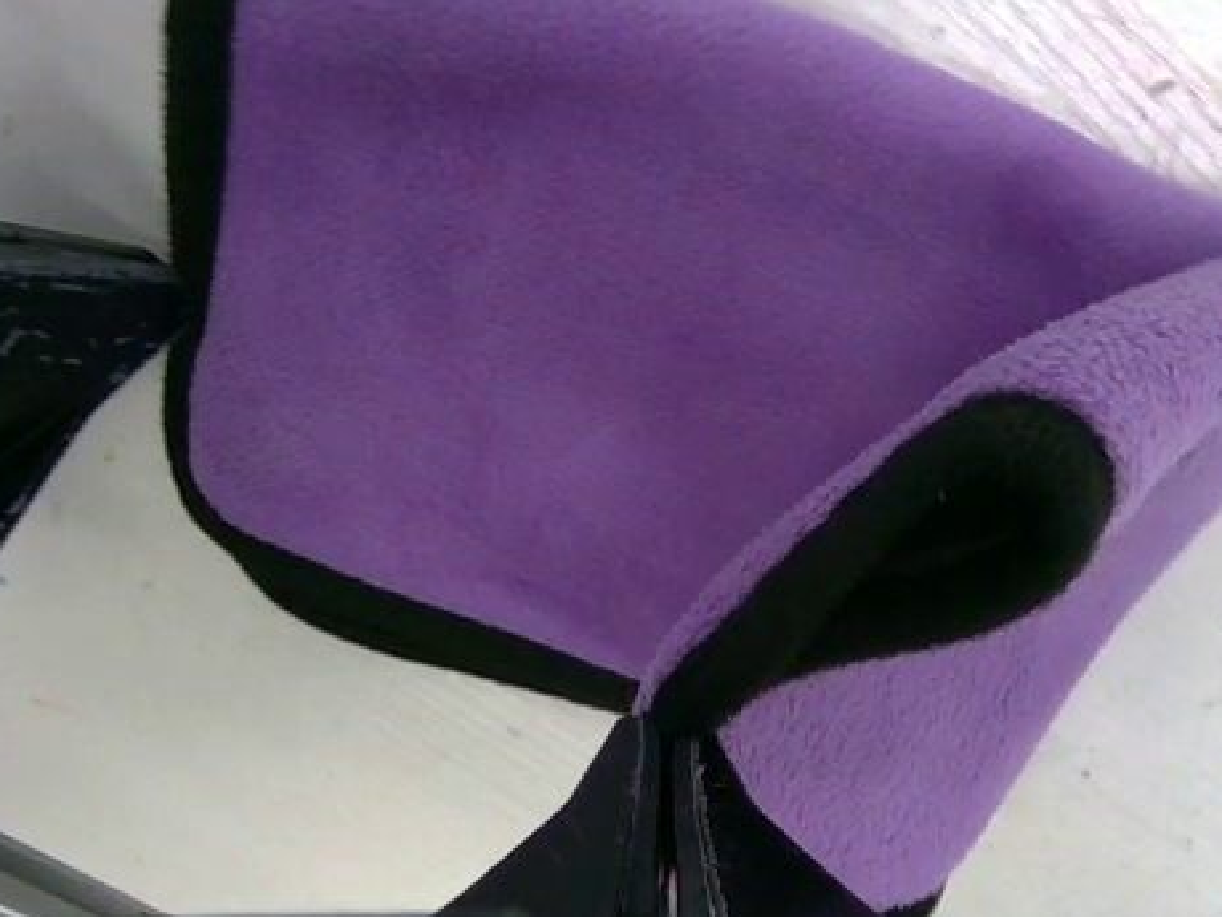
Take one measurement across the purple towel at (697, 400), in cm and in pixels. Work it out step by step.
True size ≈ 19.6 cm
Endpoints: (171, 184), (1146, 585)
Size in the image = √((1146 - 171)² + (585 - 184)²) = 1054 px
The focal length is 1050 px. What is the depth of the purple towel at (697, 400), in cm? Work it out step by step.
Depth = focal length · true size / size in the image = 1050 · 19.6 / 1054 = 19.5 cm
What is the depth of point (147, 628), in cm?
24.7
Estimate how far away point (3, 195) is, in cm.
19.5
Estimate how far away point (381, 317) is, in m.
0.193
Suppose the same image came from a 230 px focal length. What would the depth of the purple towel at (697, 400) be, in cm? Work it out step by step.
Depth = focal length · true size / size in the image = 230 · 19.6 / 1054 = 4.3 cm
